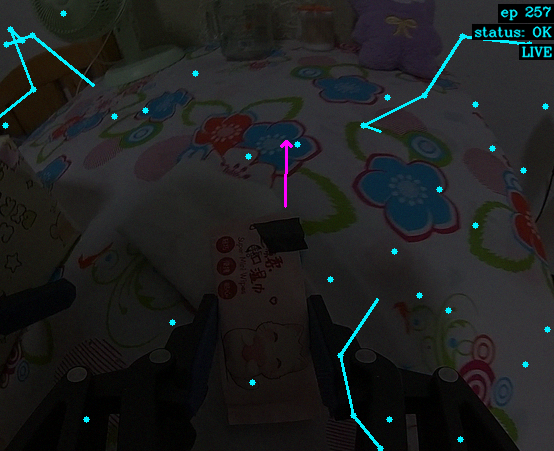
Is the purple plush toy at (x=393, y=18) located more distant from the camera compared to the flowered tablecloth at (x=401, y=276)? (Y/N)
Y
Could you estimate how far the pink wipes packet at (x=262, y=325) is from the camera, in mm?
The depth is 107 mm.
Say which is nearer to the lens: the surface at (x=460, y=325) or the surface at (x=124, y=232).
The surface at (x=460, y=325).
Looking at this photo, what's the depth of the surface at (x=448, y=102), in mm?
Roughly 272 mm from the viewpoint.
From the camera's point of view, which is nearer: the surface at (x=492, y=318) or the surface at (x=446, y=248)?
Looks like the surface at (x=492, y=318).
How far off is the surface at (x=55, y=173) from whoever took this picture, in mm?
Roughly 240 mm from the viewpoint.
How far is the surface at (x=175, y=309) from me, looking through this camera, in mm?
138 mm, roughly.
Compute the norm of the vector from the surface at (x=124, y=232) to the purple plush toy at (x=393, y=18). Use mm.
Approximately 406 mm.
